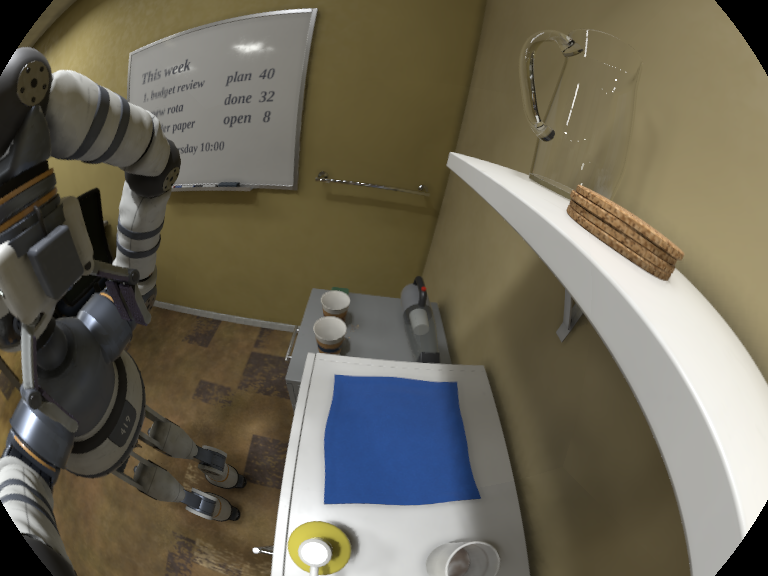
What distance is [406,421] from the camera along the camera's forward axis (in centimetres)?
45.7

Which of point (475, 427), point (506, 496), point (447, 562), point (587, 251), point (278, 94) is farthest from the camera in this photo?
point (278, 94)

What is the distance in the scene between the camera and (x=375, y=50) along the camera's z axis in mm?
752

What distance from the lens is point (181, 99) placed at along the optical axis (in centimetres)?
76.2

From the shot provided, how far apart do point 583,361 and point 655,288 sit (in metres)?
0.291

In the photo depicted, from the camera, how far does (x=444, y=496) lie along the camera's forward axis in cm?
34.0

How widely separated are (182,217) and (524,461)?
1761 millimetres

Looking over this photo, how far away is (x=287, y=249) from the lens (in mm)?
1309

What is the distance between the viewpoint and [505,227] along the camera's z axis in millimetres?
594

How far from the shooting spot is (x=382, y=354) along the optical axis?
2.627ft

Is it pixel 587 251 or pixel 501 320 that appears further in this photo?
pixel 501 320

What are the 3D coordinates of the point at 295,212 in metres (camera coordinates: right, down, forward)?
(-0.425, -0.363, 1.187)

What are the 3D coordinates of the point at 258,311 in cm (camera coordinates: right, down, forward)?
(-81.1, 15.2, 157.3)

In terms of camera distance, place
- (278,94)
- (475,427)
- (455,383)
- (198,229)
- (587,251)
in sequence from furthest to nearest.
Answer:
1. (198,229)
2. (278,94)
3. (455,383)
4. (475,427)
5. (587,251)

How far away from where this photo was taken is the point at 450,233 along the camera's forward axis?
1.017 m

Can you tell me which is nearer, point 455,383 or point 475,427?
point 475,427

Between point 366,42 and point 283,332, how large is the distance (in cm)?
168.1

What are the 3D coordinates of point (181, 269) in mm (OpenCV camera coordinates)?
(-1313, -120, 1362)

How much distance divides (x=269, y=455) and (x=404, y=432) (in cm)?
97.9

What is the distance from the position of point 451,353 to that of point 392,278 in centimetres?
65.9

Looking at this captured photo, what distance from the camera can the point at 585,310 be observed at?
9.2cm

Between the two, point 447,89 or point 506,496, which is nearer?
point 506,496

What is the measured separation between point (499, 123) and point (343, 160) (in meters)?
0.673
